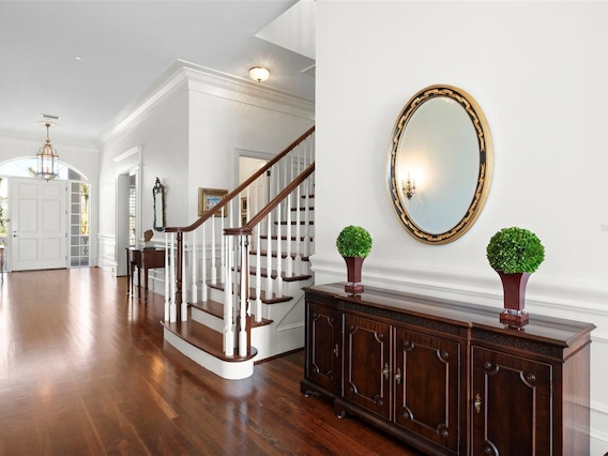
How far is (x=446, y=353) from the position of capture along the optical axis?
6.13 ft

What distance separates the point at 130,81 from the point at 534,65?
18.1ft

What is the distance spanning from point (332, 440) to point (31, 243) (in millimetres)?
9788

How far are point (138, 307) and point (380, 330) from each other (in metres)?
4.30

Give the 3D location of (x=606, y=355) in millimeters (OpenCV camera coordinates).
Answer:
(1386, 586, 1746)

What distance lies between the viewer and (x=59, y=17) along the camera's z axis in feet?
12.7

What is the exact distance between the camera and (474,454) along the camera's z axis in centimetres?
177

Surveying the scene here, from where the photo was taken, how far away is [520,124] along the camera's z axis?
199cm

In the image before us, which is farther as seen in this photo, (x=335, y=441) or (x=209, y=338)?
(x=209, y=338)

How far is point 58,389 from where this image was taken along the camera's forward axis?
108 inches

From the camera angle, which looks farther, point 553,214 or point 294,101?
point 294,101

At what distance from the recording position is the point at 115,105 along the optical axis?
265 inches

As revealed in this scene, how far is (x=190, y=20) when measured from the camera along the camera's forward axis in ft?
13.1

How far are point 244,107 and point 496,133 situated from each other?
4655mm

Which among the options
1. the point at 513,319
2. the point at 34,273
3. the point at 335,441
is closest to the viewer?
the point at 513,319

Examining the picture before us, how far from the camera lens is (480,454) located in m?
1.75

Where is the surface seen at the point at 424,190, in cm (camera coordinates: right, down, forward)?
(76, -24, 239)

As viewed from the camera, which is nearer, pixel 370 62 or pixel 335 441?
pixel 335 441

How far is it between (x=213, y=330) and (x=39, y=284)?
551 cm

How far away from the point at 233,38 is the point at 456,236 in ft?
11.7

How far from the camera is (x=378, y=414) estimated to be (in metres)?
2.19

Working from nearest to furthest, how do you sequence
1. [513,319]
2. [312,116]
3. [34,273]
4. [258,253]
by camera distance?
[513,319] → [258,253] → [312,116] → [34,273]

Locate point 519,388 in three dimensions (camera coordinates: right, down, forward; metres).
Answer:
(0.92, 0.68, 1.62)
